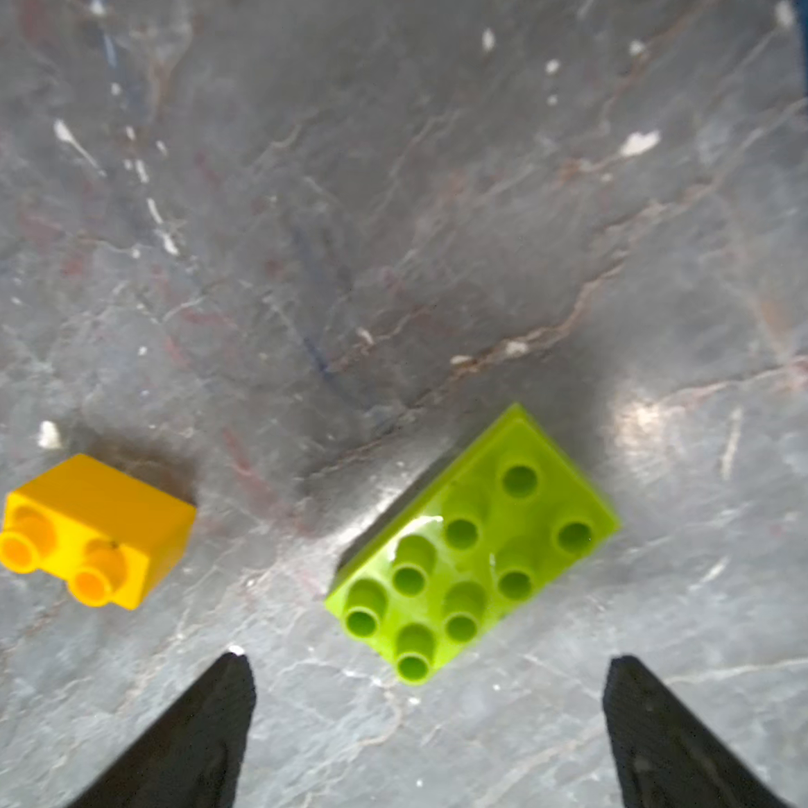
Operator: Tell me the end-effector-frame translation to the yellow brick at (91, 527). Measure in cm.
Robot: left by 7.4, up by 2.3, forward by 1.5
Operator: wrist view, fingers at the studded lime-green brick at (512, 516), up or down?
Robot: up
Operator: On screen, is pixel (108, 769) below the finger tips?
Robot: yes
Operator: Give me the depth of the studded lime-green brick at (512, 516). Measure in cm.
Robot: 9.7
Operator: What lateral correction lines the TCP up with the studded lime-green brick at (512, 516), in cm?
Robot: right by 1.5
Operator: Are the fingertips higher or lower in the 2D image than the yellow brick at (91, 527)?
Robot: lower
